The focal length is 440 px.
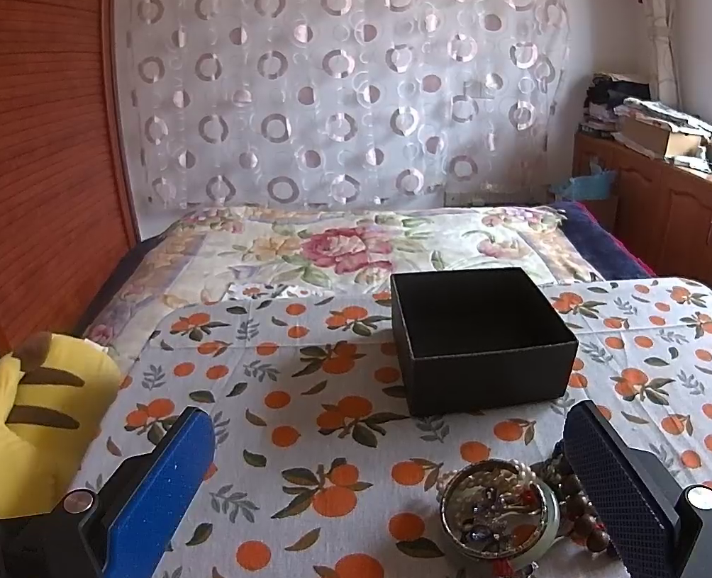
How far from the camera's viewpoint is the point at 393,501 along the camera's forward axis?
0.818ft

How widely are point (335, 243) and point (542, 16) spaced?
168.6 cm

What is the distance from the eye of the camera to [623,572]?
6.97 inches

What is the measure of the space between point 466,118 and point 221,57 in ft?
4.17

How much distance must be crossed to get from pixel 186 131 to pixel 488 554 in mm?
2260

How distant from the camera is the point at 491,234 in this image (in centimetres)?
132.5

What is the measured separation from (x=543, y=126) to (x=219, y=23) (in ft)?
5.75

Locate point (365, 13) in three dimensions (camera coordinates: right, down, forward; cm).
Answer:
(2.3, -132.1, 179.7)

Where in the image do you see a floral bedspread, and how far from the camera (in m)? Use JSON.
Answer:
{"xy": [363, 247], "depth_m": 1.265}

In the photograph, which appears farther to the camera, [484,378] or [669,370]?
[669,370]

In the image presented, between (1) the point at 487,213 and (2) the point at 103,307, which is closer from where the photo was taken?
(2) the point at 103,307

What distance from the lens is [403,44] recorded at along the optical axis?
1876mm

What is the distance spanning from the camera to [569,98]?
6.528 feet

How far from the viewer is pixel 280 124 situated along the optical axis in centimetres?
203.7

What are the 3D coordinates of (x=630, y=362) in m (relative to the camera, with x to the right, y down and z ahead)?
(0.253, 0.069, 0.342)

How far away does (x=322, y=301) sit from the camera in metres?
0.47

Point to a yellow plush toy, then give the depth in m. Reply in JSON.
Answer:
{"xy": [30, 428], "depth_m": 0.396}

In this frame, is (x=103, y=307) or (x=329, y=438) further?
(x=103, y=307)

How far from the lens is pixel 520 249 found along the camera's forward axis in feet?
4.01
